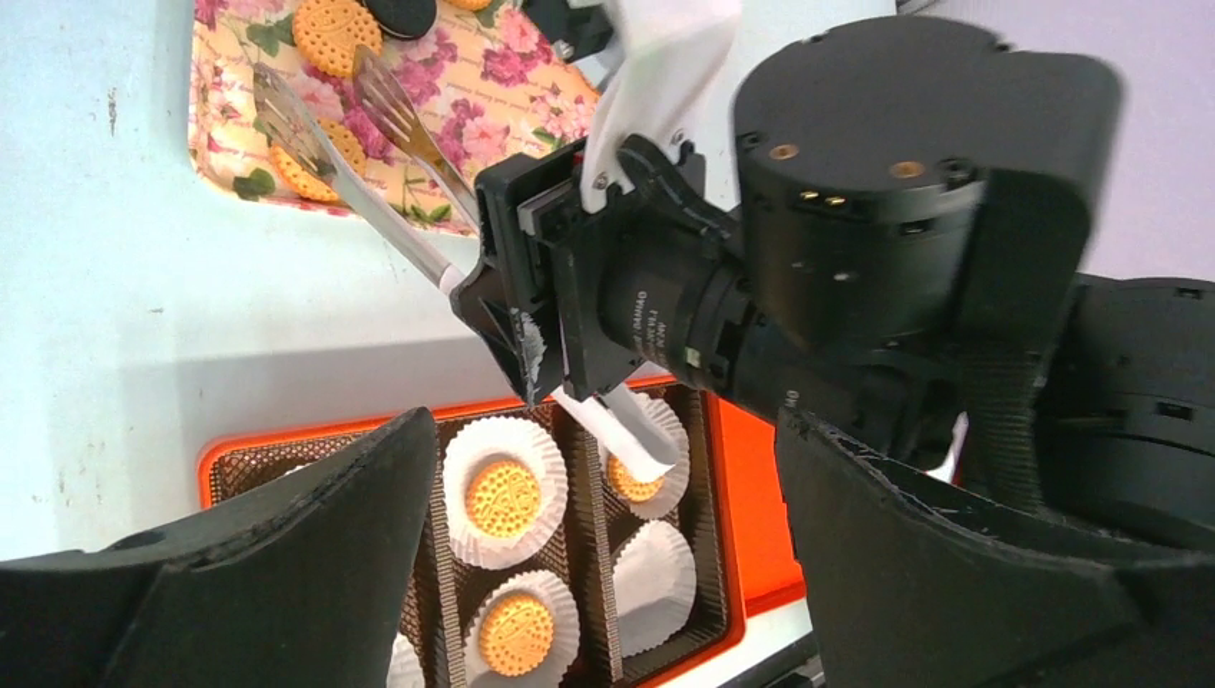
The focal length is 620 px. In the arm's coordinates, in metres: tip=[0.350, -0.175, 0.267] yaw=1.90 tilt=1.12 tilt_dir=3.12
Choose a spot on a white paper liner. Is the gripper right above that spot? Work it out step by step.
White paper liner: at (495, 437)
Spot straight below the gripper: (354, 424)
Gap right in the image ≈ 0.082 m
Gap up in the image ≈ -0.009 m
Image right, in the arm's axes = (cos(yaw), sin(yaw)) = (cos(1.90), sin(1.90)) = (-0.323, 0.946)
Image up, in the arm's axes = (-sin(yaw), cos(yaw)) = (-0.946, -0.323)
Move = gap right · image right + gap up · image up = 0.082 · (-0.323, 0.946) + (-0.009) · (-0.946, -0.323) = (-0.018, 0.080) m
Goal = tip + move = (0.350, -0.175) + (-0.018, 0.080) = (0.332, -0.095) m
Distance to move = √((-0.018)² + 0.080²) = 0.082 m
Lined up (within 0.02 m)? 0.082 ≥ 0.02, so no
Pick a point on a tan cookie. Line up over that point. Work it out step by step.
Tan cookie: at (516, 631)
Spot straight below the gripper: (354, 424)
Gap right in the image ≈ 0.101 m
Gap up in the image ≈ -0.132 m
Image right, in the arm's axes = (cos(yaw), sin(yaw)) = (cos(1.90), sin(1.90)) = (-0.323, 0.946)
Image up, in the arm's axes = (-sin(yaw), cos(yaw)) = (-0.946, -0.323)
Move = gap right · image right + gap up · image up = 0.101 · (-0.323, 0.946) + (-0.132) · (-0.946, -0.323) = (0.092, 0.138) m
Goal = tip + move = (0.350, -0.175) + (0.092, 0.138) = (0.442, -0.037) m
Distance to move = √(0.092² + 0.138²) = 0.166 m
Lined up before the move (within 0.02 m)? 0.166 ≥ 0.02, so no
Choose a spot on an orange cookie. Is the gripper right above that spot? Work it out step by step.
Orange cookie: at (335, 36)
Spot straight below the gripper: (354, 424)
Gap right in the image ≈ -0.026 m
Gap up in the image ≈ 0.222 m
Image right, in the arm's axes = (cos(yaw), sin(yaw)) = (cos(1.90), sin(1.90)) = (-0.323, 0.946)
Image up, in the arm's axes = (-sin(yaw), cos(yaw)) = (-0.946, -0.323)
Move = gap right · image right + gap up · image up = -0.026 · (-0.323, 0.946) + 0.222 · (-0.946, -0.323) = (-0.202, -0.096) m
Goal = tip + move = (0.350, -0.175) + (-0.202, -0.096) = (0.148, -0.271) m
Distance to move = √((-0.202)² + (-0.096)²) = 0.224 m
Lined up (within 0.02 m)? 0.224 ≥ 0.02, so no
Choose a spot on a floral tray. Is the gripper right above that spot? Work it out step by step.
Floral tray: at (503, 101)
Spot straight below the gripper: (354, 424)
Gap right in the image ≈ 0.086 m
Gap up in the image ≈ 0.221 m
Image right, in the arm's axes = (cos(yaw), sin(yaw)) = (cos(1.90), sin(1.90)) = (-0.323, 0.946)
Image up, in the arm's axes = (-sin(yaw), cos(yaw)) = (-0.946, -0.323)
Move = gap right · image right + gap up · image up = 0.086 · (-0.323, 0.946) + 0.221 · (-0.946, -0.323) = (-0.237, 0.010) m
Goal = tip + move = (0.350, -0.175) + (-0.237, 0.010) = (0.113, -0.165) m
Distance to move = √((-0.237)² + 0.010²) = 0.237 m
Lined up (within 0.02 m)? 0.237 ≥ 0.02, so no
